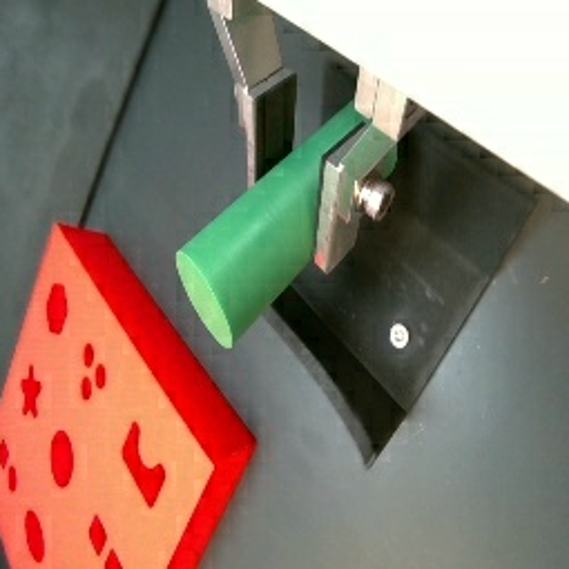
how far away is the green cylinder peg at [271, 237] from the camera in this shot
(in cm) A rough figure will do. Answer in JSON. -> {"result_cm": 13}
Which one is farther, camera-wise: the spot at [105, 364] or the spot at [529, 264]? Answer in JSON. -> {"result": "spot at [105, 364]"}
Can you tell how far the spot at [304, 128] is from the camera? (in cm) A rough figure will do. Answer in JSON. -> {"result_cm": 25}
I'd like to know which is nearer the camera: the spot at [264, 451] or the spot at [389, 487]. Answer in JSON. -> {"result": "spot at [389, 487]"}
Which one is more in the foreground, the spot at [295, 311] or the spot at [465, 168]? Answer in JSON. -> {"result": "spot at [465, 168]"}
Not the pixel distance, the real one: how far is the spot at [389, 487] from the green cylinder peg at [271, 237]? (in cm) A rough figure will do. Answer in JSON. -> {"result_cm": 15}
